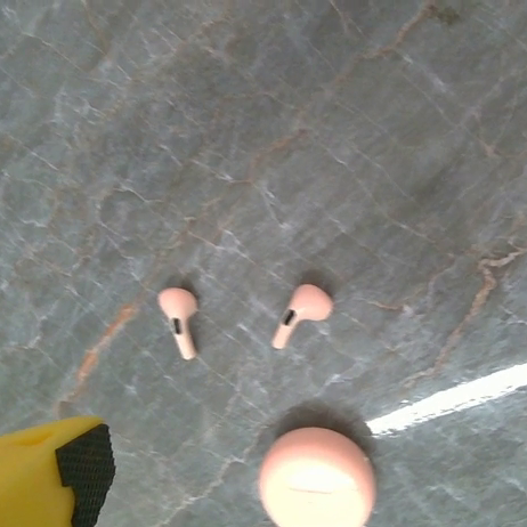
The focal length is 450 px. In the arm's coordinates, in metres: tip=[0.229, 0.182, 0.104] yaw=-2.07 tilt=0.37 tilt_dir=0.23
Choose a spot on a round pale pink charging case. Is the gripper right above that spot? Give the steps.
Round pale pink charging case: at (315, 478)
Going straight down, the gripper lands at: (379, 317)
Gap right in the image ≈ -0.021 m
Gap up in the image ≈ -0.062 m
Image right, in the arm's axes = (cos(yaw), sin(yaw)) = (cos(-2.07), sin(-2.07)) = (-0.479, -0.878)
Image up, in the arm's axes = (-sin(yaw), cos(yaw)) = (0.878, -0.479)
Move = gap right * image right + gap up * image up = -0.021 * (-0.479, -0.878) + (-0.062) * (0.878, -0.479) = (-0.044, 0.048) m
Goal = tip + move = (0.229, 0.182) + (-0.044, 0.048) = (0.185, 0.230) m
Length of the move = sqrt((-0.044)^2 + 0.048^2) = 0.065 m
Lined up (within 0.02 m)? 0.065 >= 0.02, so no
